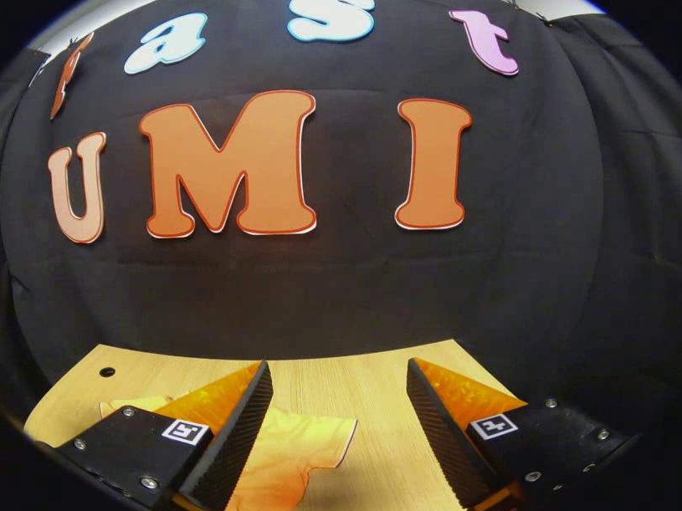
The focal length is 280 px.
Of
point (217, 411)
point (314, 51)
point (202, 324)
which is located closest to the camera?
point (217, 411)

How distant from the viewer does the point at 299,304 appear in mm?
565

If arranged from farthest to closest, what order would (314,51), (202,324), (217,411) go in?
(202,324) > (314,51) > (217,411)

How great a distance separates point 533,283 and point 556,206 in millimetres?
241

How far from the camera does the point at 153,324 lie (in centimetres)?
55.4

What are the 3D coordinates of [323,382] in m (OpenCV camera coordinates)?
(-0.036, 0.315, 0.524)

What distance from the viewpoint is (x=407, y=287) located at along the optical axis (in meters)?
0.574

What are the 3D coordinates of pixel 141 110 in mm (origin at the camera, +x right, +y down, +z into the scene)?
(-427, -352, 371)

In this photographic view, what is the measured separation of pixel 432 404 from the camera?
0.094 meters

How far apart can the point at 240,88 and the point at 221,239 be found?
34.6 centimetres

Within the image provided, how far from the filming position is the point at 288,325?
58.3 cm

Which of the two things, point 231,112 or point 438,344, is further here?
point 438,344

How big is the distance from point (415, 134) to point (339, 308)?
0.439m

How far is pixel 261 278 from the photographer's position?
0.535 meters

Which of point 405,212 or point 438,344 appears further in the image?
point 438,344

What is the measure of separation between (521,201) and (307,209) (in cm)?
49.4

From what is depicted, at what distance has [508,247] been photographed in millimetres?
556

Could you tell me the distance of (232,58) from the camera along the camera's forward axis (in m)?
0.359

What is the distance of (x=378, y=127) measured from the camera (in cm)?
44.2

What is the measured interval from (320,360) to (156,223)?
20.77 inches

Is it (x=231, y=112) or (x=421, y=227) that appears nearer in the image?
(x=231, y=112)

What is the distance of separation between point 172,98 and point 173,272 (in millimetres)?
432

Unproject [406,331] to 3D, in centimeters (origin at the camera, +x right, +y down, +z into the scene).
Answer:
(16.2, 21.3, 62.2)
